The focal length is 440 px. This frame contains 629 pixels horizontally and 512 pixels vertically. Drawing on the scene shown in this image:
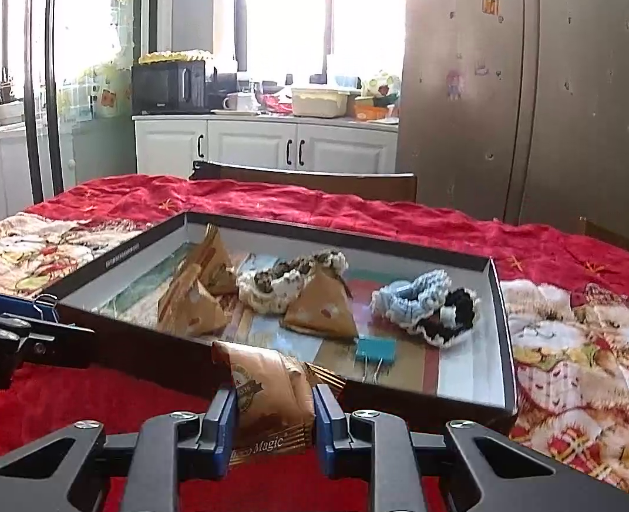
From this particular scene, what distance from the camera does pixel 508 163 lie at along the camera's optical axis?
1.314m

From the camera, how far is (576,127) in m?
1.198

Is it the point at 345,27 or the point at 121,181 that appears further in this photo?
the point at 345,27

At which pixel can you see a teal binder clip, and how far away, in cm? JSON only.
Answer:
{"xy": [375, 352], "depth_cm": 28.4}

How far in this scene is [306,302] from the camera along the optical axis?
1.022 ft

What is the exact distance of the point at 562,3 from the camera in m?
1.068

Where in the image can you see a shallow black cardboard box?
(500, 323)

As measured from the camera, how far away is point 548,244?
0.551 metres

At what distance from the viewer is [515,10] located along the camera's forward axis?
1.131m

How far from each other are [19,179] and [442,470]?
2.825 metres

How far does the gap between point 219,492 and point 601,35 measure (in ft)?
5.126

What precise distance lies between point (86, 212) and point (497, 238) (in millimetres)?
573

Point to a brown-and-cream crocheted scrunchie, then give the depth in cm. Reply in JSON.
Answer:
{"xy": [287, 278], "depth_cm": 31.0}

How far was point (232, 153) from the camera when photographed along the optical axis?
1.985m

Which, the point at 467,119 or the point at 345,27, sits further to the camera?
the point at 345,27

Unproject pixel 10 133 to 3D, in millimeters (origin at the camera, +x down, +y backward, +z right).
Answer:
(-788, -2106, -1803)

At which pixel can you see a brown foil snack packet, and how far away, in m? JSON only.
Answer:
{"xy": [269, 395], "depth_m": 0.131}

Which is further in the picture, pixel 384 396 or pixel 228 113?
pixel 228 113

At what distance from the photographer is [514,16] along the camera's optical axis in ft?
3.742

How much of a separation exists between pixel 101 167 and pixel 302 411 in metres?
2.286

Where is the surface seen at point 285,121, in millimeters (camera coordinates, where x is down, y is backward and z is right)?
(-594, -1867, -122)
